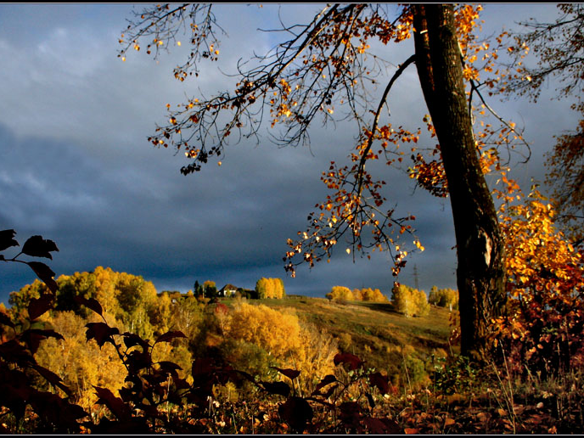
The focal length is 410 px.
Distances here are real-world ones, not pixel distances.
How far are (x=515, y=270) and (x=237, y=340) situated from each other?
33.3 m

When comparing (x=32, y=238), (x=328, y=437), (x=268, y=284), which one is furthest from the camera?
(x=268, y=284)

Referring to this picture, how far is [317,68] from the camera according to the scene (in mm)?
7958

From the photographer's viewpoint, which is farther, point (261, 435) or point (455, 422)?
point (455, 422)

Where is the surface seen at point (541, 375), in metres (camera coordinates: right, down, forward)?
(3.99, 2.50, 6.61)

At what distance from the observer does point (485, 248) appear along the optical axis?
5.92 meters

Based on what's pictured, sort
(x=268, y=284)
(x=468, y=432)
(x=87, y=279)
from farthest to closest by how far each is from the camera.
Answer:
(x=268, y=284), (x=87, y=279), (x=468, y=432)

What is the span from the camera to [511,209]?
819cm

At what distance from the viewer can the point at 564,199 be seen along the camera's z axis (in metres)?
11.6

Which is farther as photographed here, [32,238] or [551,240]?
[551,240]

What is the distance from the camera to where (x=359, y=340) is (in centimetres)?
5739

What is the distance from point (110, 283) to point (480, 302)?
45.8 meters

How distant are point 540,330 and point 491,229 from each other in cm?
254

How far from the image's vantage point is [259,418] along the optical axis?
12.5ft

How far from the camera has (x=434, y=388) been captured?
200 inches

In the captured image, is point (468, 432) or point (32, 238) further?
point (468, 432)

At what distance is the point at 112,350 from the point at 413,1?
96.8 feet

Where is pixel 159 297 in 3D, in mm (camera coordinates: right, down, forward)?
(-14374, 8495, 44720)

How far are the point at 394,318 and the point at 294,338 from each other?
39980mm

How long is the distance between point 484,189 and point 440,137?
3.35ft

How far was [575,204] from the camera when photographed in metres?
11.4

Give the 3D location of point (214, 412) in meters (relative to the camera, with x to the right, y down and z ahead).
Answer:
(-0.65, 1.63, 3.47)

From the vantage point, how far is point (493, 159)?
885 centimetres
